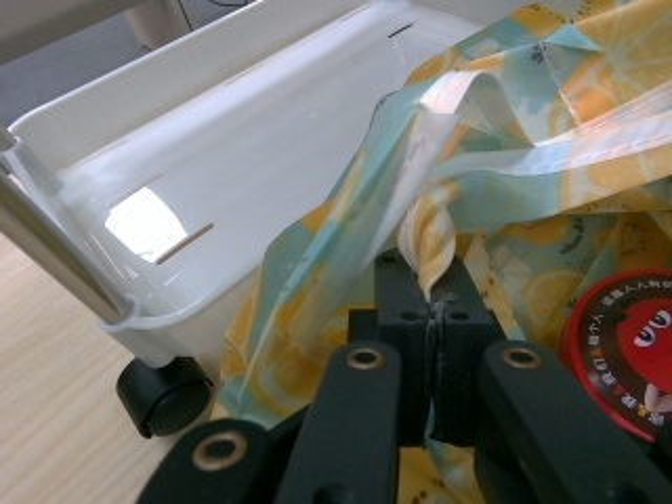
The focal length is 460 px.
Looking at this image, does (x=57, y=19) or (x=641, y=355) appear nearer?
(x=641, y=355)

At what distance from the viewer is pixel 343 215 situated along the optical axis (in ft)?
0.363

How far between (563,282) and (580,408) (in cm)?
11.6

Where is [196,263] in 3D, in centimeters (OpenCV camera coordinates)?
(-7.2, 0.6, 24.6)

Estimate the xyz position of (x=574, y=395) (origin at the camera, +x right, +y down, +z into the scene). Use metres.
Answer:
(0.032, 0.019, 0.059)

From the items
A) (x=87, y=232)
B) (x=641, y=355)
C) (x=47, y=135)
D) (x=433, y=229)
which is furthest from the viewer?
(x=47, y=135)

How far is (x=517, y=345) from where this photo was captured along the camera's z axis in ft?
0.235

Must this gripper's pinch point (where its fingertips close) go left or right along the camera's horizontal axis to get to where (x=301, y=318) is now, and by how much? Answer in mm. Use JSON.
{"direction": "left", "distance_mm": 29}

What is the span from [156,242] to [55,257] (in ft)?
0.353

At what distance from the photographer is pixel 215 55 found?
35.1 cm

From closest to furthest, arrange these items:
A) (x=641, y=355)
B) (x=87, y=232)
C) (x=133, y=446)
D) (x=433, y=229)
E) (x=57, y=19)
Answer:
(x=433, y=229)
(x=641, y=355)
(x=133, y=446)
(x=87, y=232)
(x=57, y=19)

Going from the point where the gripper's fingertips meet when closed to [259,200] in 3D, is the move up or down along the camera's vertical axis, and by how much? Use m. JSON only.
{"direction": "up", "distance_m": 0.037}

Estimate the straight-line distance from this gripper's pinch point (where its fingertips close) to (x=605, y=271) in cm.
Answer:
9.4

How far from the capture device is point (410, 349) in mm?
79

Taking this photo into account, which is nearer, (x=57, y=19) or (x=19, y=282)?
(x=19, y=282)

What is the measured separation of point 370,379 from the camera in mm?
67

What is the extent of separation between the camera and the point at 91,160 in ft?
1.064

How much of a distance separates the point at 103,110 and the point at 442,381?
32.6 cm

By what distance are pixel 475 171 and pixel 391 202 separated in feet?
0.089

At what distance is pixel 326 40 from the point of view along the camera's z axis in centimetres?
37.6

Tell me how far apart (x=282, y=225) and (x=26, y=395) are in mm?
169

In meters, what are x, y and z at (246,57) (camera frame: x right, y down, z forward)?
(-0.069, -0.153, 0.365)

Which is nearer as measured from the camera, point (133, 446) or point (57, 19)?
point (133, 446)

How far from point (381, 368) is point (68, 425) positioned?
0.240 meters

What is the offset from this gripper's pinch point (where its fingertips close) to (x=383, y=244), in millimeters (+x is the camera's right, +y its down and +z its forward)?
(-8, -9, 1)

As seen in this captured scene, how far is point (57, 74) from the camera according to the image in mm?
2092

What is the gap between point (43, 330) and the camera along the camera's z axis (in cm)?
29.2
